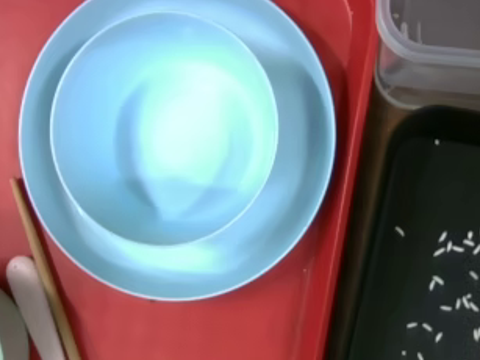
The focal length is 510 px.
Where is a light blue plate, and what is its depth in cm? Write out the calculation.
Position in the image: (188, 271)
Edge pixels: (21, 135), (333, 135)
Span in the image = 333 - 21 = 312 px
True span: about 18.3 cm
Depth = focal length * true span / span in the image = 510 * 18.3 / 312 = 29.9 cm
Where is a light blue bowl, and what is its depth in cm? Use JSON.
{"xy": [163, 115], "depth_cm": 30.3}
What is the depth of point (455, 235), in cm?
29.0
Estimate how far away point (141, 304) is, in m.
0.317
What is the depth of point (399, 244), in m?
0.295
